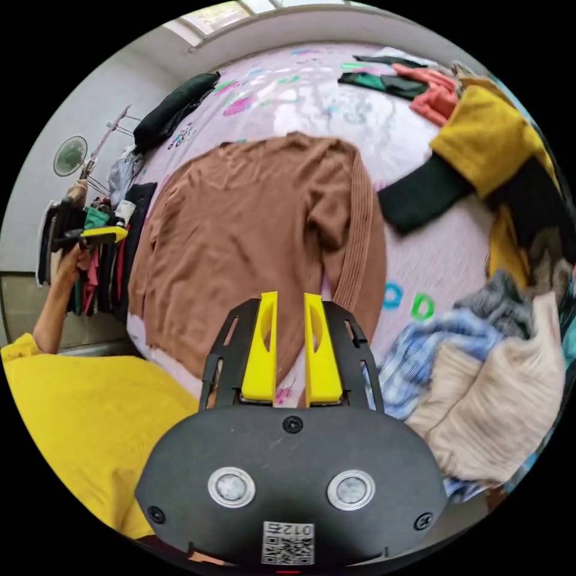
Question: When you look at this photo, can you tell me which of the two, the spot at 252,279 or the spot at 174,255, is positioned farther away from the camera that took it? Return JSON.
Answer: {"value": "spot at 174,255"}

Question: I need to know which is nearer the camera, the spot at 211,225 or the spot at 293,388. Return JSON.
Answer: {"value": "spot at 293,388"}

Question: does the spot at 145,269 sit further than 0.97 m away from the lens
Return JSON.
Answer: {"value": false}

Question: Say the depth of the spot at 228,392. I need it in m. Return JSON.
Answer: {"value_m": 0.058}

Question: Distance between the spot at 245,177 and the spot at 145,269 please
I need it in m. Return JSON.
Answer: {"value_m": 0.479}

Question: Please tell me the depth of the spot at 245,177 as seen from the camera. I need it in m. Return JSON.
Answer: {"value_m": 0.355}

